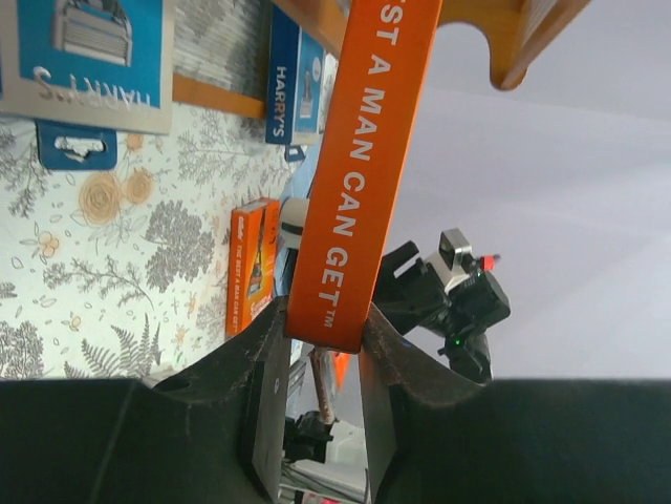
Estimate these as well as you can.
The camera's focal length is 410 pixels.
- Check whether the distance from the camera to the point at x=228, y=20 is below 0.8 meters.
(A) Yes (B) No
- A
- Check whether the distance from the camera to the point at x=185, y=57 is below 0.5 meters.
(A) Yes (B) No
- A
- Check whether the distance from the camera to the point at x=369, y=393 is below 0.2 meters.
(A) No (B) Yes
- B
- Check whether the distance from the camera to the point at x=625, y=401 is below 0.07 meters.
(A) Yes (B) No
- A
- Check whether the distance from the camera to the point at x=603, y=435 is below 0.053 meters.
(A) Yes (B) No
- A
